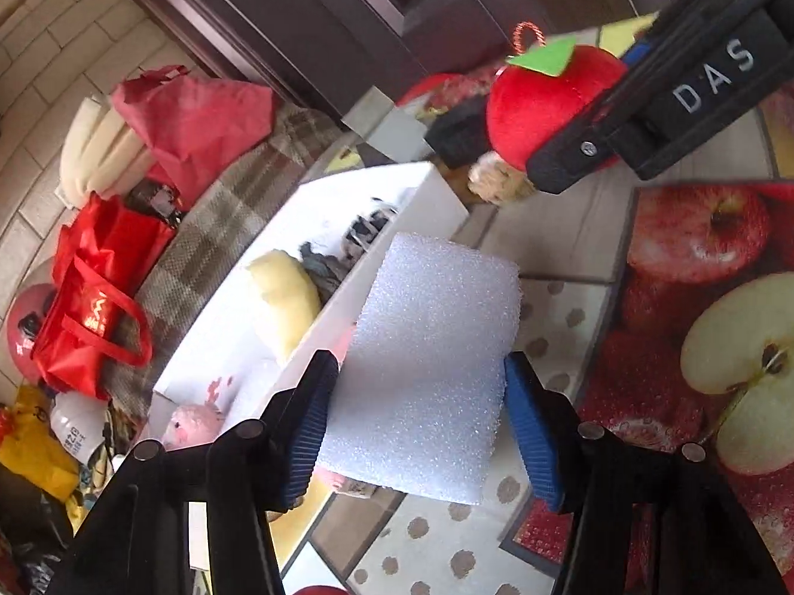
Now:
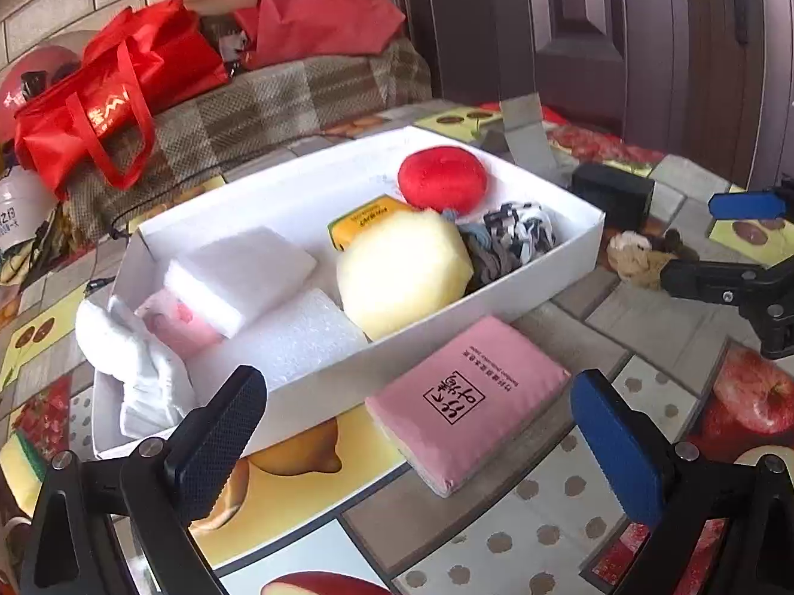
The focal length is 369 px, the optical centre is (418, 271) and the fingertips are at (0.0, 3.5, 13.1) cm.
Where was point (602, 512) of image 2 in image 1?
[512, 470]
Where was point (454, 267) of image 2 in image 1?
[307, 291]
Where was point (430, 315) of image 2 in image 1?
[305, 334]
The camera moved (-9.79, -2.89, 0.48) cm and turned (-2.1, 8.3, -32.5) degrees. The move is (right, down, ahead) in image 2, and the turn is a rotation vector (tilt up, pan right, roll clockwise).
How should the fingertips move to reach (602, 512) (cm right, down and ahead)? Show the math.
In image 1: (512, 470)
Lens distortion: too large to triangulate
Depth by eye ≈ 11.1 cm
Right of the camera ≈ 7.4 cm
Down from the camera ≈ 9.7 cm
Offset = (right, down, depth) − fingertips = (7.4, 9.7, 11.1) − (0.0, 3.5, 13.1) = (7.4, 6.2, -2.0) cm
Would closing now pinch that exact spot? no
